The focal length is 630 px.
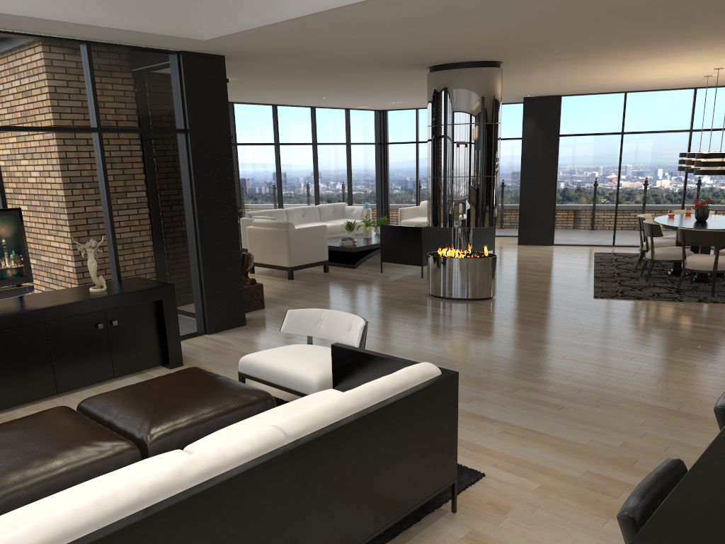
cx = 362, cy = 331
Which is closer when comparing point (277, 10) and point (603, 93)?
point (277, 10)

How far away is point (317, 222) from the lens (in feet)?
40.0

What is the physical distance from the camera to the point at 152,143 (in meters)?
5.83

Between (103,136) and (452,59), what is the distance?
12.1 feet

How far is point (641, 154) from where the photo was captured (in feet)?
36.8

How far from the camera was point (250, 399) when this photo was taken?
11.6ft

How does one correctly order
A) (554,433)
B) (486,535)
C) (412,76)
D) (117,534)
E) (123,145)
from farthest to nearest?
(412,76)
(123,145)
(554,433)
(486,535)
(117,534)

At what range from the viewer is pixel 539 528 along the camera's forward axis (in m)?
3.00

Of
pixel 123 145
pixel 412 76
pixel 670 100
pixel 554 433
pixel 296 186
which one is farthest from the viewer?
pixel 296 186

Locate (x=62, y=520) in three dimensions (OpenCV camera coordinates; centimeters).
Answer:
(-83, 52, 172)

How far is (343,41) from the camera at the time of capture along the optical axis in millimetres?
5564

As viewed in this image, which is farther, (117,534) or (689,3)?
(689,3)

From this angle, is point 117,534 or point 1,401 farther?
point 1,401

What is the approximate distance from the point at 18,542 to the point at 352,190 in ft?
41.0

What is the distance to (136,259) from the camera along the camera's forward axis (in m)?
5.89

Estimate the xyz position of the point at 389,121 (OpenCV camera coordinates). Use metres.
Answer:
(0.60, -4.66, 13.83)

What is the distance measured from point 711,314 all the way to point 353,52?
468cm

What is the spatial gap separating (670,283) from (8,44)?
7805 mm

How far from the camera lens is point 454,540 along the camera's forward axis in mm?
2923

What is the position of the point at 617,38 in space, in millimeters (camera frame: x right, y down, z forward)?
(2371, -2723, 5805)

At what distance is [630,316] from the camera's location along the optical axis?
6.76 meters

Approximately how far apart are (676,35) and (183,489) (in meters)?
6.01

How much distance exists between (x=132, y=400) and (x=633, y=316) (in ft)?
17.6
